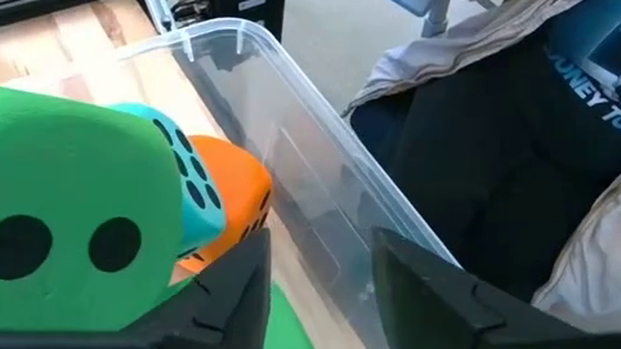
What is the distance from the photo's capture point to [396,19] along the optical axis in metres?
1.702

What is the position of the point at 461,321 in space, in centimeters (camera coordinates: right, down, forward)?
(2.3, 2.2, 6.4)

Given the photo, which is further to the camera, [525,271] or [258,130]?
[525,271]

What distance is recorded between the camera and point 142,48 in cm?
25.9

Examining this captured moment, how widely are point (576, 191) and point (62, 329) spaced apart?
0.725m

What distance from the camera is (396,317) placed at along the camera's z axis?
0.296 ft

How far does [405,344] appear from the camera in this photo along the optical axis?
8.6cm

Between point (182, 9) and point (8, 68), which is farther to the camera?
point (182, 9)

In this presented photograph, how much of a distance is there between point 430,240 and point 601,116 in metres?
0.559

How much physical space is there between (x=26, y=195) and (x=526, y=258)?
2.322 ft

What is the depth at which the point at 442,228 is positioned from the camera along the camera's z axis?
686 millimetres

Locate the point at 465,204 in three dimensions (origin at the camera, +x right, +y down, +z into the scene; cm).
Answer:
(24.6, 4.7, 67.9)

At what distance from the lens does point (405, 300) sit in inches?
3.35

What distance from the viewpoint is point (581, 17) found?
25.03 inches

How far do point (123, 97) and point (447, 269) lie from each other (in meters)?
0.413

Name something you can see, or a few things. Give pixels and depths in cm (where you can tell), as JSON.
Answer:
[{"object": "clear plastic bin", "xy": [258, 43]}, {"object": "green die", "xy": [13, 231], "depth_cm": 9.9}]

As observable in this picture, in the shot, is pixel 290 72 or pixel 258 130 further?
pixel 258 130

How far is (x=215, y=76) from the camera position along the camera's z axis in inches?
11.84
